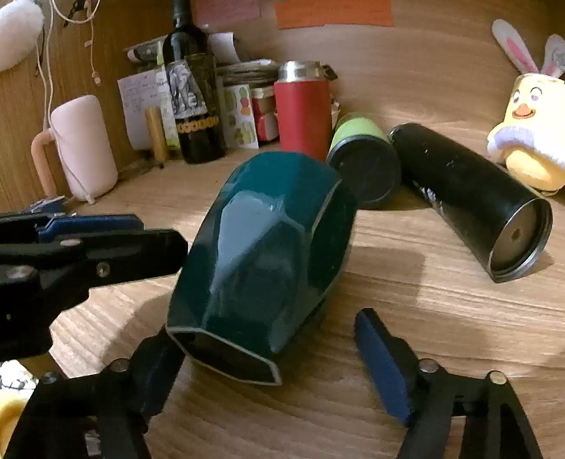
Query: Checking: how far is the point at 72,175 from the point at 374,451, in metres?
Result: 0.421 metres
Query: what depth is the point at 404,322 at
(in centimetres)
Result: 11.9 centimetres
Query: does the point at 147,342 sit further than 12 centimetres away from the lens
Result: no
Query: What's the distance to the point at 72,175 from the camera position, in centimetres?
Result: 27.7 centimetres
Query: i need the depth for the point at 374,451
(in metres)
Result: 0.068 metres
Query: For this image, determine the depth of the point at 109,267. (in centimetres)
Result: 7.1 centimetres
